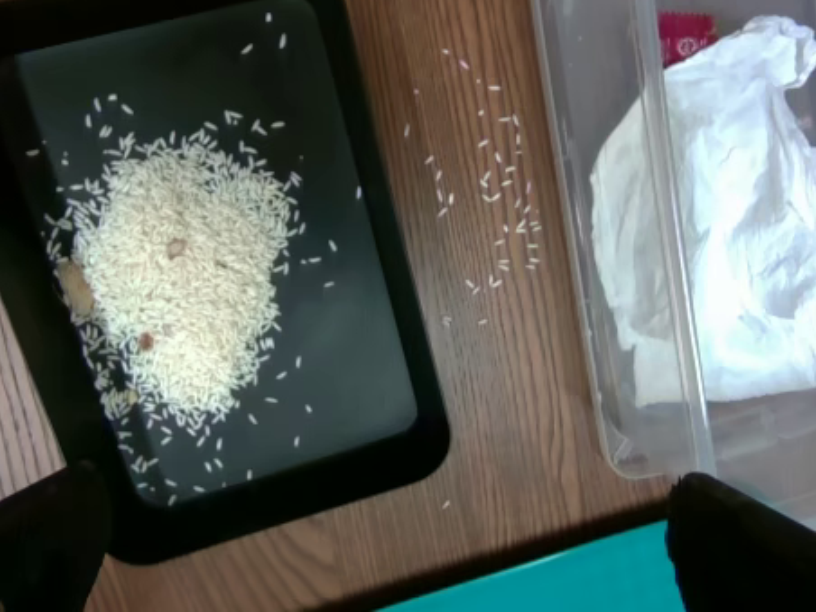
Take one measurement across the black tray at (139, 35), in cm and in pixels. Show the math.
Real size ≈ 20.8 cm
Opposite edges: (2, 300), (390, 203)
Size in the image = √((390 − 2)² + (300 − 203)²) = 400 px
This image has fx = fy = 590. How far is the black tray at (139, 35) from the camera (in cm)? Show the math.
Depth = focal length × real size ÷ size in the image = 590 × 20.8 ÷ 400 = 30.7 cm
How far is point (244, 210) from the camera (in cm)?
31.1
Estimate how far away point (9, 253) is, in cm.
29.4
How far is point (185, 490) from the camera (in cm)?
33.0
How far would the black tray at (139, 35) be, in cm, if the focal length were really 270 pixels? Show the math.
Depth = focal length × real size ÷ size in the image = 270 × 20.8 ÷ 400 = 14.0 cm
